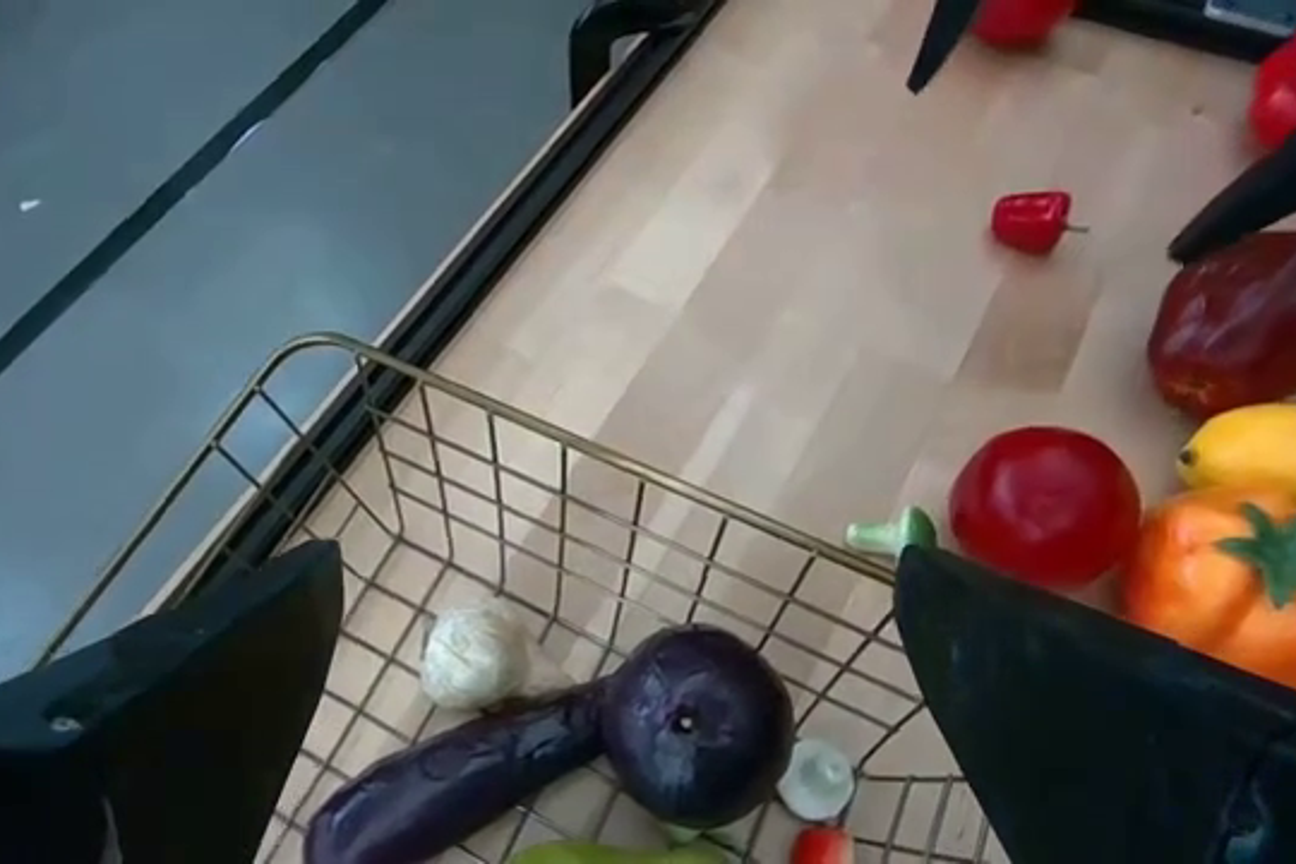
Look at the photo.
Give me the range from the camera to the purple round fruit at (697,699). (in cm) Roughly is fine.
26cm
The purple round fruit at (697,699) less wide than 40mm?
no
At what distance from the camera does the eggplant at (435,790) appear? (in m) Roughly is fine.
0.29m
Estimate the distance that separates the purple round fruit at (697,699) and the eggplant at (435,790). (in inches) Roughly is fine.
4in
